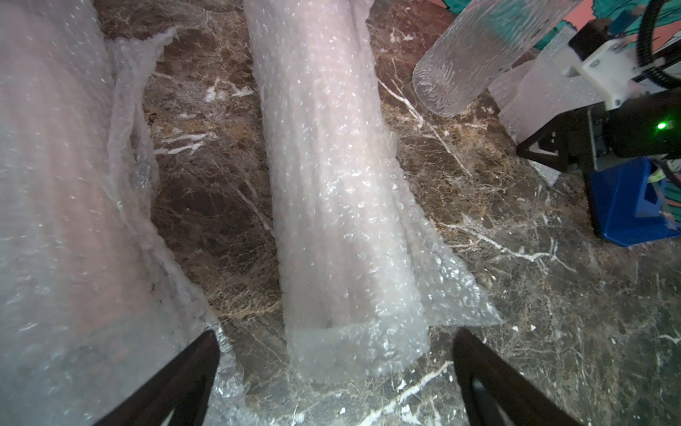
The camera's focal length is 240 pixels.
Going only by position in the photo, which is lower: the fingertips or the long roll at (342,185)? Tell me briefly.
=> The fingertips are lower in the photo.
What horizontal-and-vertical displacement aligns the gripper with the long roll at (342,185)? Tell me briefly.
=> Shift it 4 mm right and 34 mm up.
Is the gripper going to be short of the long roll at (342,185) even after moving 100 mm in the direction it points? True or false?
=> false
